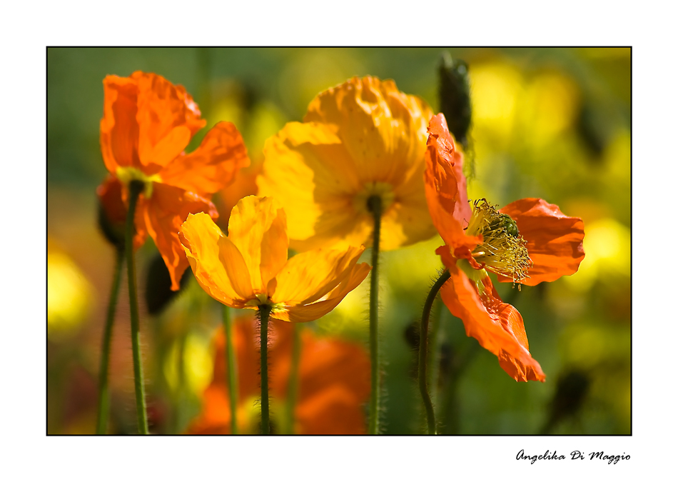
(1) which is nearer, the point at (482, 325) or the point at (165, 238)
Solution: The point at (482, 325) is nearer the lens.
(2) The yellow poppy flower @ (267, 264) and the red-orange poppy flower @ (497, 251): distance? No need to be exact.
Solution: Roughly 8 cm.
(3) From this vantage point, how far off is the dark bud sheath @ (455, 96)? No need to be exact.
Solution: Depth: 37 cm.
